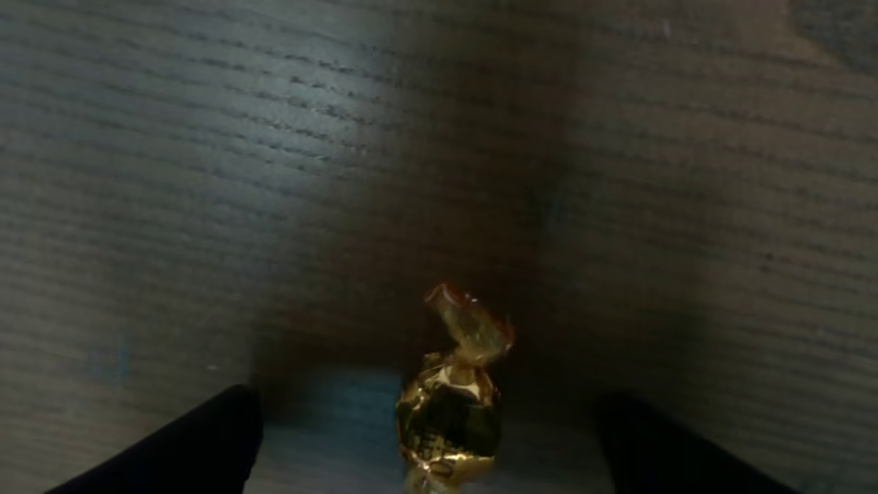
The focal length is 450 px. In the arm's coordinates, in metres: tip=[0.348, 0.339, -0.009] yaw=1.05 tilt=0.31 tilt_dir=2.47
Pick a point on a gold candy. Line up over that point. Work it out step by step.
Gold candy: at (450, 404)
Going straight down, the gripper lands at: (441, 384)
Offset right in the image ≈ 0.002 m
Offset up in the image ≈ 0.006 m, after correcting for the viewing angle (in raw pixels, the point is below the landing spot)
Image right, in the arm's axes = (cos(yaw), sin(yaw)) = (cos(1.05), sin(1.05)) = (0.498, 0.867)
Image up, in the arm's axes = (-sin(yaw), cos(yaw)) = (-0.867, 0.498)
Move = offset right × image right + offset up × image up = 0.002 × (0.498, 0.867) + 0.006 × (-0.867, 0.498) = (-0.004, 0.005) m
Goal = tip + move = (0.348, 0.339) + (-0.004, 0.005) = (0.344, 0.344) m
Distance to move = √((-0.004)² + 0.005²) = 0.006 m
Lined up already (within 0.02 m)? 0.006 < 0.02, so yes
